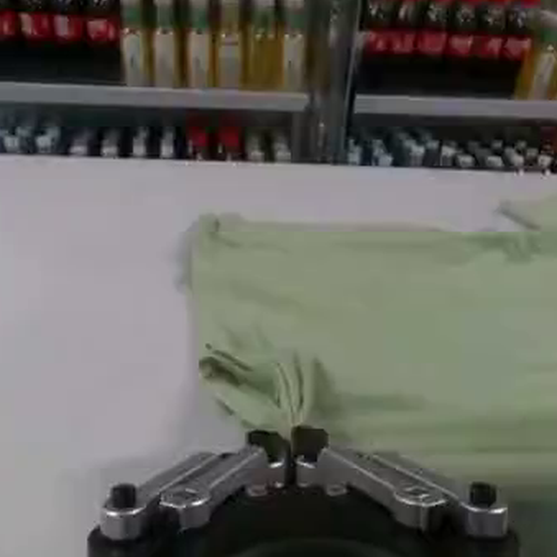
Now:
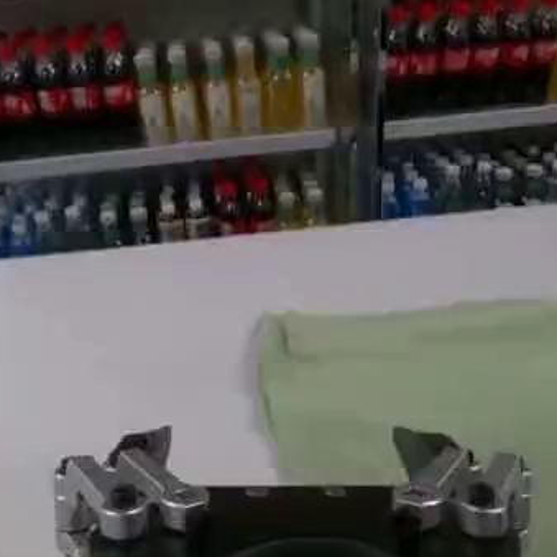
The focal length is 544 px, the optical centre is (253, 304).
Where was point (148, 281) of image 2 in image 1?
[99, 182]
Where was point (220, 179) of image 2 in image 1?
[194, 131]
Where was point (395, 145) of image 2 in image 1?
[364, 119]
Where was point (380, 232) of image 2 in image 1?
[322, 170]
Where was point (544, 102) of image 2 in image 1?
[510, 97]
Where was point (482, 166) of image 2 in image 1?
[445, 151]
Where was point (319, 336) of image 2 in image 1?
[244, 237]
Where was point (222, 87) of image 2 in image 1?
[204, 37]
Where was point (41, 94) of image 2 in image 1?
[23, 16]
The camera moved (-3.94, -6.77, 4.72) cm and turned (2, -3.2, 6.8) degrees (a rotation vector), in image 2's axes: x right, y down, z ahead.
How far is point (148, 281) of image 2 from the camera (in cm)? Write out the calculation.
Match in image 1: (99, 182)
Lens distortion: small
Corrected for the turn = (99, 182) rotated by (-2, 3.2, -6.8) degrees = (120, 220)
Shift in y = 220 - 281 = -61 px
Pixels from centre = 220 - 304 = -84 px
Depth = (focal length * move down - pixels from centre * move ahead) / shift = (544 * (-6.77) - (-84) * 4.72) / (-61) = (-3682.88 - (-396.48)) / (-61) = -3286.4 / (-61) = 53.9 cm
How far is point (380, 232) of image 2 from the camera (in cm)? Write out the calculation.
Match in image 1: (322, 170)
Lens distortion: small
Corrected for the turn = (322, 170) rotated by (-2, 3.2, -6.8) degrees = (337, 180)
Shift in y = 180 - 232 = -52 px
Pixels from centre = 180 - 304 = -124 px
Depth = (focal length * move down - pixels from centre * move ahead) / shift = (544 * (-6.77) - (-124) * 4.72) / (-52) = (-3682.88 - (-585.28)) / (-52) = -3097.6 / (-52) = 59.6 cm
